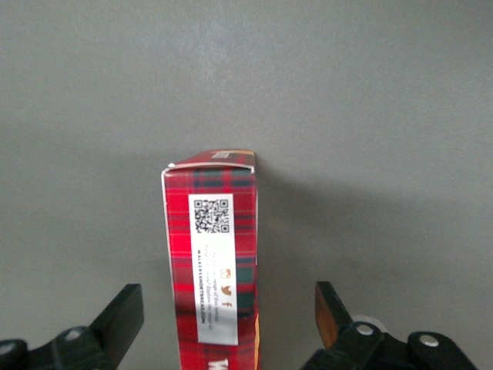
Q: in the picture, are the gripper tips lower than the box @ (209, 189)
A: yes
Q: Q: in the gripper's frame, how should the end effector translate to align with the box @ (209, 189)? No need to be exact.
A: 0.00 meters left / 0.06 meters up
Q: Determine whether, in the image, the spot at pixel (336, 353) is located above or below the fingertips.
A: below
